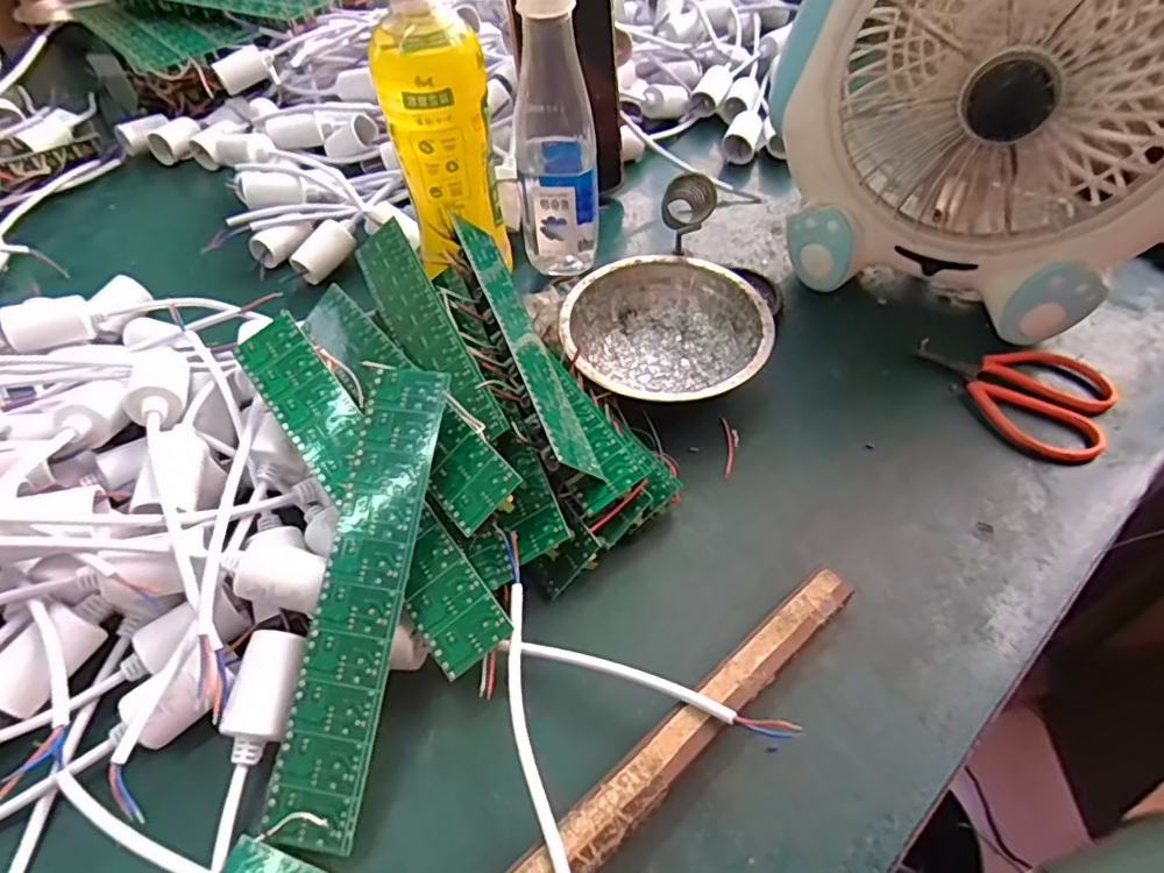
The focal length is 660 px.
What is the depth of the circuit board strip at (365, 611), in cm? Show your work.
Edges: (411, 369), (304, 850)
Actual span ≈ 21.8 cm
Apparent span = √((411 − 304)² + (850 − 369)²) = 493 px
Depth = focal length × actual span ÷ apparent span = 660 × 21.8 ÷ 493 = 29.2 cm
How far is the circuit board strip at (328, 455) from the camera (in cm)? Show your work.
Edges: (260, 333), (482, 656)
Actual span ≈ 19.1 cm
Apparent span = √((482 − 260)² + (656 − 333)²) = 392 px
Depth = focal length × actual span ÷ apparent span = 660 × 19.1 ÷ 392 = 32.2 cm
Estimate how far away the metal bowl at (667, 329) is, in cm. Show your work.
Edges: (558, 329), (775, 329)
Actual span ≈ 13.8 cm
Apparent span = 775 − 558 = 217 px
Depth = focal length × actual span ÷ apparent span = 660 × 13.8 ÷ 217 = 42.0 cm
